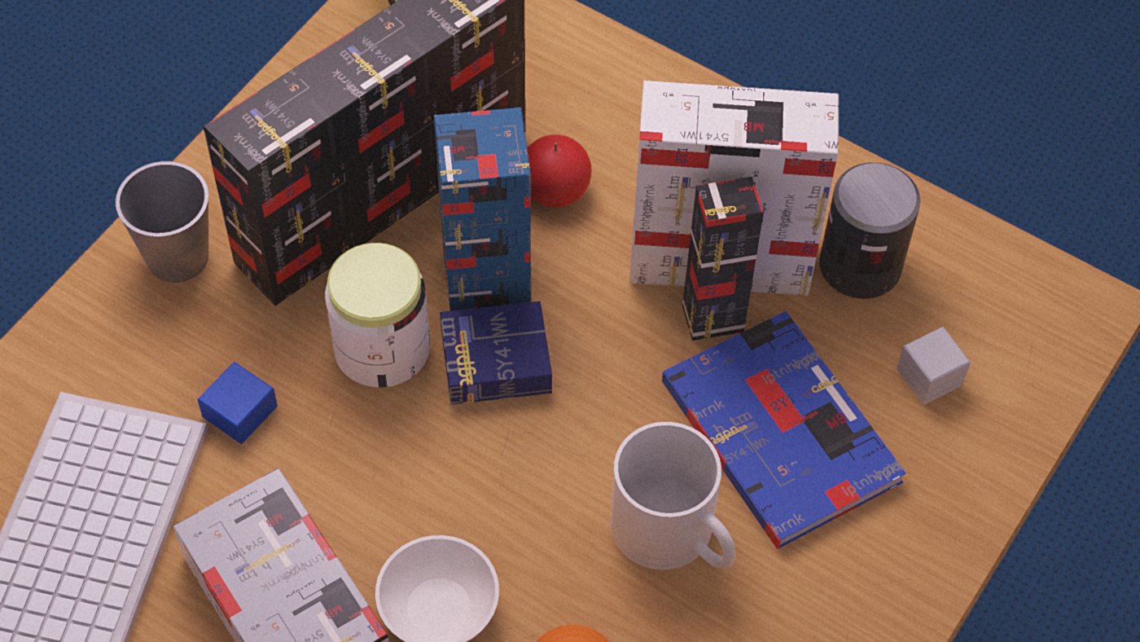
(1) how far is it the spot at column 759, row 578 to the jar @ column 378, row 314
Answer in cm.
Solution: 38 centimetres.
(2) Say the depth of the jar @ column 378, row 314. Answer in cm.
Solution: 163 centimetres.
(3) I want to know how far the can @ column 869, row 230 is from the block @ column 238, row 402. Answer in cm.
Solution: 55 centimetres.
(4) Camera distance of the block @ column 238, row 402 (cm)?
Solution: 168 centimetres.
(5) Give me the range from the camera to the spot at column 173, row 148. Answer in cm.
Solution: 280 centimetres.
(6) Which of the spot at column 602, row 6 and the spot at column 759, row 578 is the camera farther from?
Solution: The spot at column 602, row 6.
